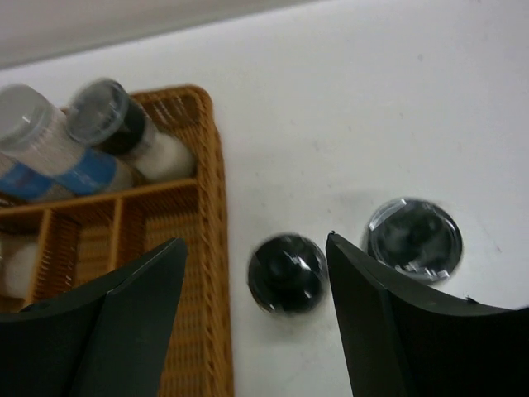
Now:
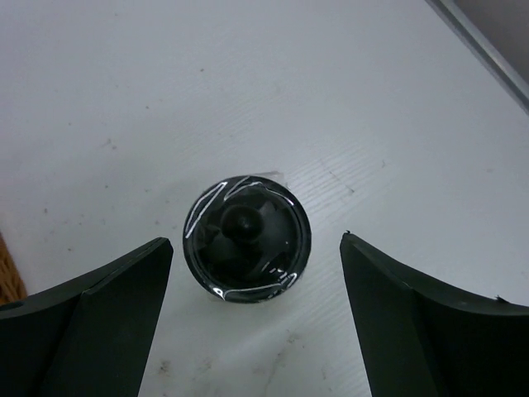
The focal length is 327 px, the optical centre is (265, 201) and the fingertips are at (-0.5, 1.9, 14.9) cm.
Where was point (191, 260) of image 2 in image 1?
[369, 244]
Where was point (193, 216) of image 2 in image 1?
[377, 216]
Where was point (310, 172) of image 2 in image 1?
[462, 222]
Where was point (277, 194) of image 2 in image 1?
[443, 219]
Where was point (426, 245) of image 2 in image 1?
out of view
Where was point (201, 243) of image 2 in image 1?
[382, 236]
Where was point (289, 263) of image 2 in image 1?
[440, 266]
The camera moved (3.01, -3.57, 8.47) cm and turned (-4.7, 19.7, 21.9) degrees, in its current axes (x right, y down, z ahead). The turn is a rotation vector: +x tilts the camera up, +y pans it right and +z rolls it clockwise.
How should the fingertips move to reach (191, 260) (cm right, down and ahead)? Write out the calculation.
Same point in image 1: (369, 244)
Lens distortion: small
Without the rotation = (369, 244) rotated by (4.7, -19.7, -21.9) degrees = (259, 197)
Parallax in x = 259 - 191 = 68 px
Pixels from centre = 259 - 265 = -6 px
Depth = (focal length · move right - pixels from centre · move ahead) / parallax = (327 · 3.01 - (-6) · 8.47) / 68 = (984.27 - (-50.82)) / 68 = 1035.09 / 68 = 15.2 cm
Right of the camera = (x - centre x) · depth / focal length = (191 - 265) · 15.2 / 327 = -3.4 cm
Down from the camera = (y - centre y) · depth / focal length = (260 - 201) · 15.2 / 327 = 2.7 cm
From the fingertips = (right, down, depth) - fingertips = (-3.4, 2.7, 15.2) - (-0.5, 1.9, 14.9) = (-2.9, 0.8, 0.3) cm
Would the fingertips close on that exact spot? maybe
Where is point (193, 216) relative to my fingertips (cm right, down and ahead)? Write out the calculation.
Same point in image 1: (377, 216)
Lens distortion: small
Without the rotation = (377, 216) rotated by (4.7, -19.7, -21.9) degrees = (256, 169)
Parallax in x = 256 - 193 = 63 px
Pixels from centre = 256 - 265 = -9 px
Depth = (focal length · move right - pixels from centre · move ahead) / parallax = (327 · 3.01 - (-9) · 8.47) / 63 = (984.27 - (-76.23)) / 63 = 1060.5 / 63 = 16.8 cm
Right of the camera = (x - centre x) · depth / focal length = (193 - 265) · 16.8 / 327 = -3.7 cm
Down from the camera = (y - centre y) · depth / focal length = (216 - 201) · 16.8 / 327 = 0.8 cm
From the fingertips = (right, down, depth) - fingertips = (-3.7, 0.8, 16.8) - (-0.5, 1.9, 14.9) = (-3.2, -1.1, 1.9) cm
Would the fingertips close on that exact spot? no
